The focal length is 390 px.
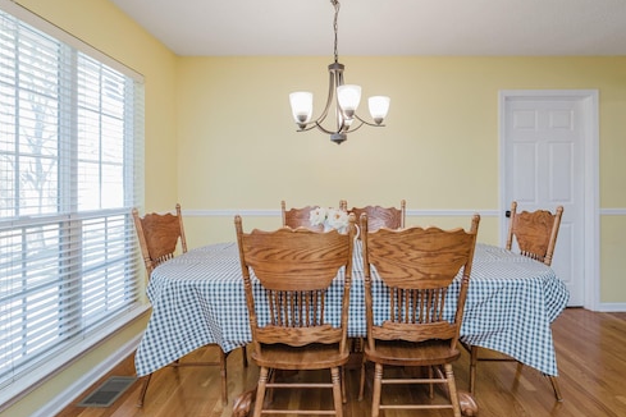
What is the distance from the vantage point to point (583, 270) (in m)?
3.50

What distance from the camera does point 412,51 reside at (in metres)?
3.32

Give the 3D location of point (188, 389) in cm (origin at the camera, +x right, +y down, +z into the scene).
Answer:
(-69, 101, 223)

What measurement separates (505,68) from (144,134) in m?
3.17

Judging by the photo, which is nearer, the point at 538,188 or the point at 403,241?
the point at 403,241

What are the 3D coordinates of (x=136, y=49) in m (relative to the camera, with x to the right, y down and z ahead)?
(-1.29, -1.18, 2.93)

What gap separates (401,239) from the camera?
1438 mm

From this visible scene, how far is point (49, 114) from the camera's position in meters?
2.12

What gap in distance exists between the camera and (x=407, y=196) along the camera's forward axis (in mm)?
3517

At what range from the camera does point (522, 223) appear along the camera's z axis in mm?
2236

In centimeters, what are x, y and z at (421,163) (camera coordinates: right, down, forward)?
(102, -42, 351)

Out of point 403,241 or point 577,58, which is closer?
point 403,241

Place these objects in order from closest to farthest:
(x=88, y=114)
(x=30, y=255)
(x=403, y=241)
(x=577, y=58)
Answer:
(x=403, y=241) < (x=30, y=255) < (x=88, y=114) < (x=577, y=58)

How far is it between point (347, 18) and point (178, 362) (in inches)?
101

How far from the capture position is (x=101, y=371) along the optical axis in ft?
8.09

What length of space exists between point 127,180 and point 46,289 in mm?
1045

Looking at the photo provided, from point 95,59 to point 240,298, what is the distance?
184 centimetres

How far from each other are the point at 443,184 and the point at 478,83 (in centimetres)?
98

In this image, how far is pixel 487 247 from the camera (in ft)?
7.93

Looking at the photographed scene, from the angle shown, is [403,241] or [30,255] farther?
[30,255]

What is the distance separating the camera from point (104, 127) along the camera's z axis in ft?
8.62

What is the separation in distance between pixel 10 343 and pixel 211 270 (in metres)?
0.95

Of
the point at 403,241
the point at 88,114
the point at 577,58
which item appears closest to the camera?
the point at 403,241
